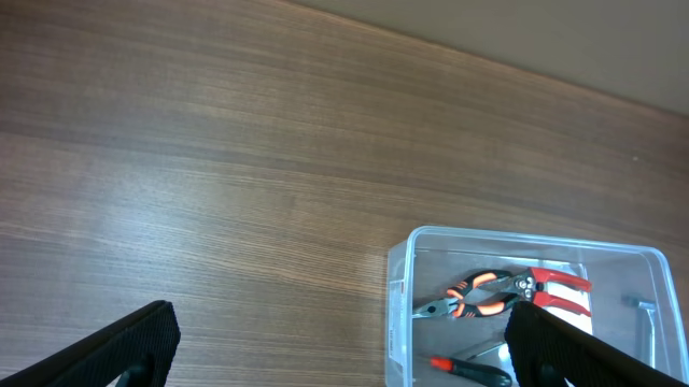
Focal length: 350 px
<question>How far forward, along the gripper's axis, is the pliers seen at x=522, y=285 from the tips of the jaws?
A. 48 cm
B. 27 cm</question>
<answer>B.</answer>
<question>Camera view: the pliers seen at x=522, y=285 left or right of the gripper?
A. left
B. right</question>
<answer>B.</answer>
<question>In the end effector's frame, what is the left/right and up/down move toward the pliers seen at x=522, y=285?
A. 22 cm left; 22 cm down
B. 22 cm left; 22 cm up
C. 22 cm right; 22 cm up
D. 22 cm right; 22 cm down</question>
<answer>D.</answer>
